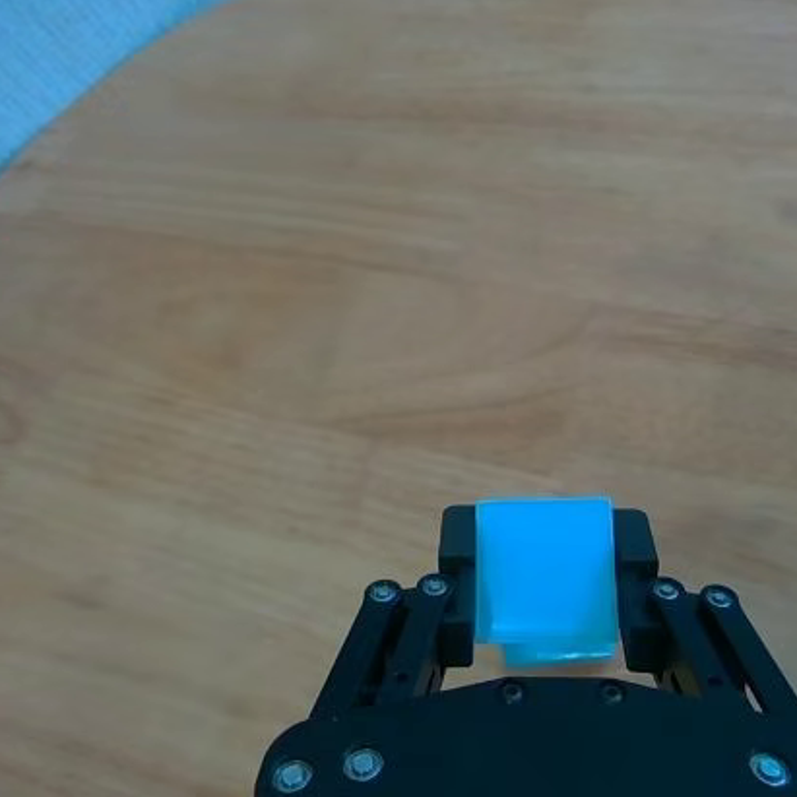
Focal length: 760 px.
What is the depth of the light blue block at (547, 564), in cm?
15.4
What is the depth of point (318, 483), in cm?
30.6
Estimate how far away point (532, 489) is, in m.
0.288
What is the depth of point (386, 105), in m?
0.384
